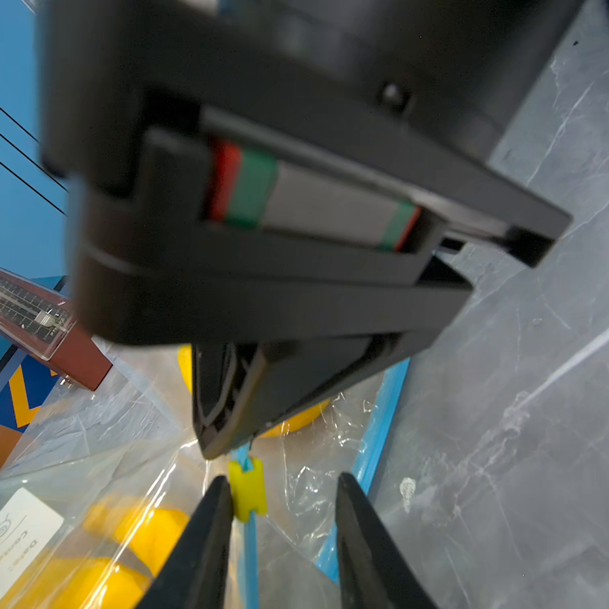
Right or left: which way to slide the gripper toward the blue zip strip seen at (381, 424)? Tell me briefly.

Right, judging by the image.

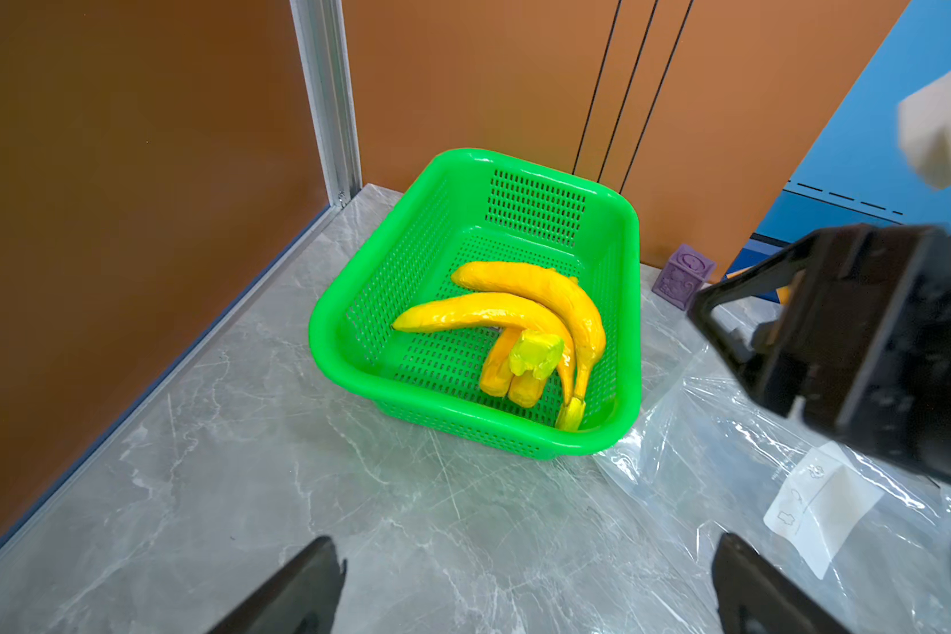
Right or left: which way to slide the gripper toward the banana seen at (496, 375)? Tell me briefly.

Left, judging by the image.

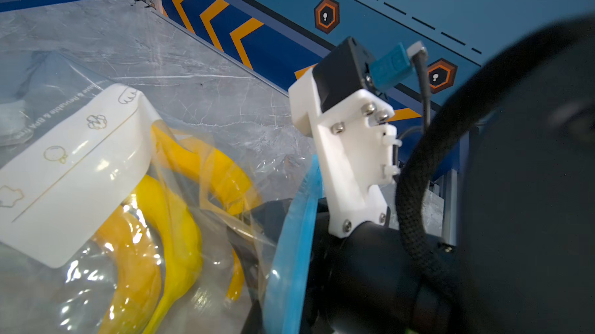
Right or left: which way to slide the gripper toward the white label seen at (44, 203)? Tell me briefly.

Left, judging by the image.

